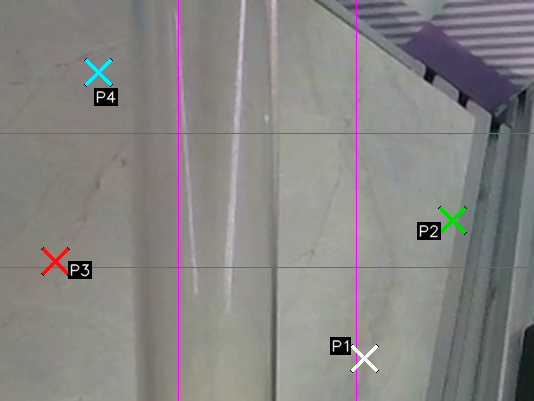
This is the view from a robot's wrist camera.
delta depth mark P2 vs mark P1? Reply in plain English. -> The additional distance from the camera to mark P2, beyond mark P1, is 83 millimetres.
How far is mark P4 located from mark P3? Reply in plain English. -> A straight line from mark P4 to mark P3 would be 104 millimetres long.
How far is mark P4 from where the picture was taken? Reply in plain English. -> In this image, the depth of mark P4 is roughly 344 millimetres.
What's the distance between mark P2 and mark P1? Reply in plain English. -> The distance from mark P2 to mark P1 is 119 millimetres.
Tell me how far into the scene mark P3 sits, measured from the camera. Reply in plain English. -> In this image, the depth of mark P3 is roughly 285 millimetres.
